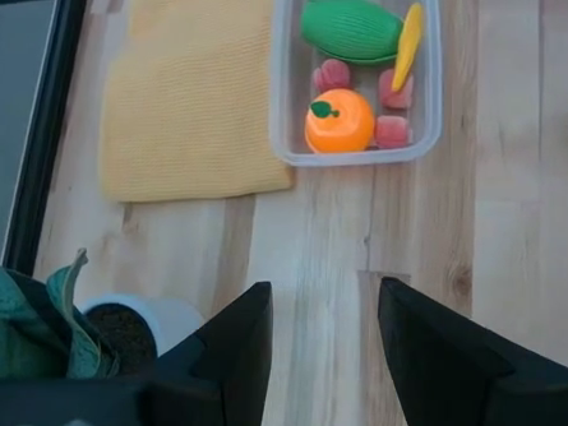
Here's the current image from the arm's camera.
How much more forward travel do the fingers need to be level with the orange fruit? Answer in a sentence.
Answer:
Ignoring sideways offset, the orange fruit is ahead of the fingertips along the gripper's pointing direction by 21.1 cm.
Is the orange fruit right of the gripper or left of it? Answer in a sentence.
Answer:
Measured against the claw, the orange fruit lies right.
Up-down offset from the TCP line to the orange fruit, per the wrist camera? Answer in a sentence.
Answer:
Measured in the wrist cam image, the orange fruit's vertical distance from the end effector's aim line is 2.3 cm up.
